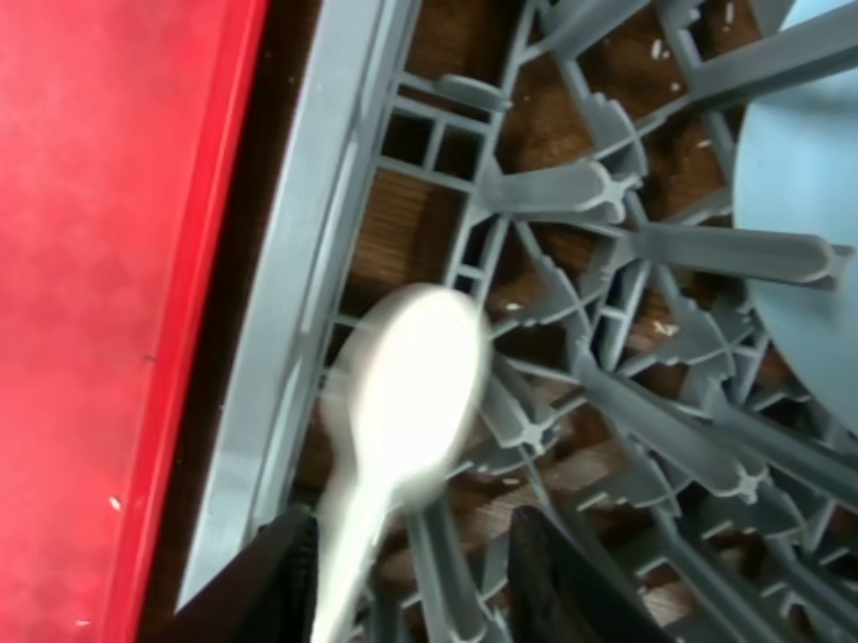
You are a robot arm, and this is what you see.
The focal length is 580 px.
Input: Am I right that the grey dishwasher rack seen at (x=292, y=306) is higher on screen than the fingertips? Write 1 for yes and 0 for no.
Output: 1
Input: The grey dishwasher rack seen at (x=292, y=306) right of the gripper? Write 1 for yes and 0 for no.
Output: 0
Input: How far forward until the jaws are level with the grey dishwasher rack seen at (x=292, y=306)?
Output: approximately 2.7 cm
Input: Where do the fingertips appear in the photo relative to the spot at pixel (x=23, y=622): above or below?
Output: above
